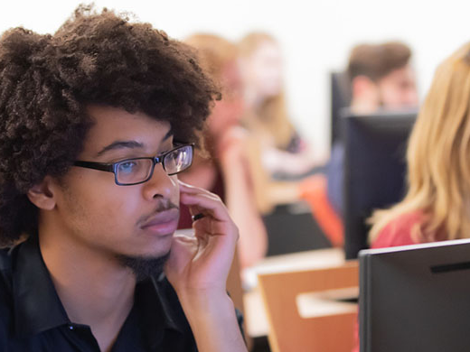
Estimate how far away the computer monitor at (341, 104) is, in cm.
460.9
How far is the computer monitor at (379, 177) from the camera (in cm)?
277.1
